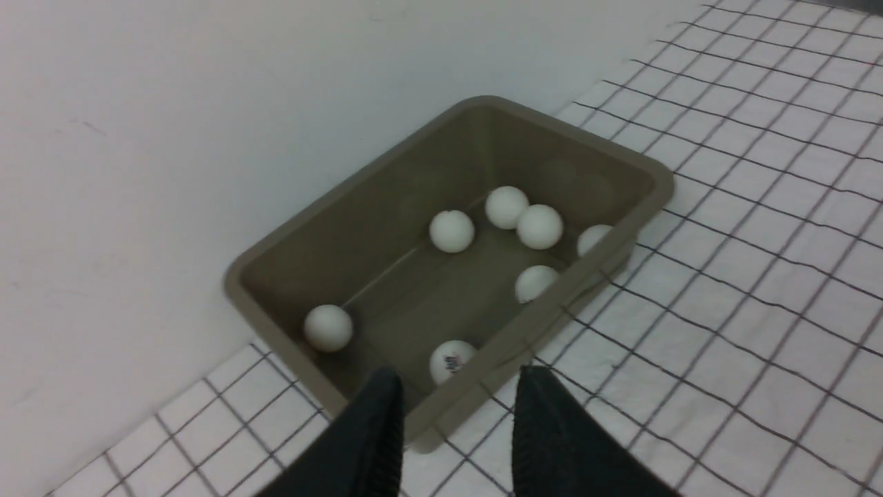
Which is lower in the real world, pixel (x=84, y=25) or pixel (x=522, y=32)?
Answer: pixel (x=522, y=32)
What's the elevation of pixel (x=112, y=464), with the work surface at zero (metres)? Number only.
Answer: 0.000
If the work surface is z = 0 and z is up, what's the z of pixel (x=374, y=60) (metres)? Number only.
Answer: 0.194
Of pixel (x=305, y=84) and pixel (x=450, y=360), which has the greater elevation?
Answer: pixel (x=305, y=84)
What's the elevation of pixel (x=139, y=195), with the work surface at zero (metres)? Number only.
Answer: 0.194
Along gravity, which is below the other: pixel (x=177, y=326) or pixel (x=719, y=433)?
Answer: pixel (x=719, y=433)
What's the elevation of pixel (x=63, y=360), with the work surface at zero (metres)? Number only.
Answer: 0.113
